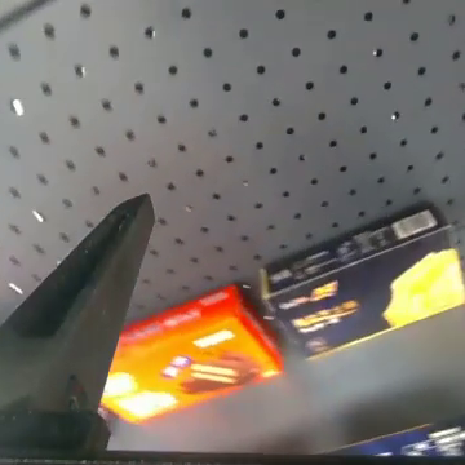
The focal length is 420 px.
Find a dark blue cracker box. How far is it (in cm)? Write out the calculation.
Pixel: (371, 282)
Opposite edges: (273, 316), (455, 250)
Apparent span = sqrt((455 - 273)^2 + (316 - 250)^2) = 194 px
Physical span ≈ 16.3 cm
Depth = focal length * physical span / apparent span = 420 * 16.3 / 194 = 35.3 cm
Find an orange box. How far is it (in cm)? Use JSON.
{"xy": [194, 353], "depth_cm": 38.4}
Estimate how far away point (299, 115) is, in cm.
30.0
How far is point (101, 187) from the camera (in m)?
0.316
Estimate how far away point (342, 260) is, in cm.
34.8
